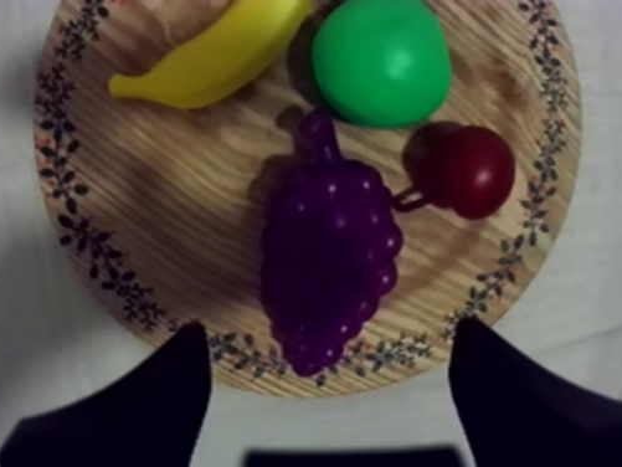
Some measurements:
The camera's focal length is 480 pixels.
If this photo were flipped vertically, top to bottom, would the grapes at pixel [329, 255] be on the right or left side of the banana?
right
Would the banana get closer to the centre if the camera's view shifted right?
no
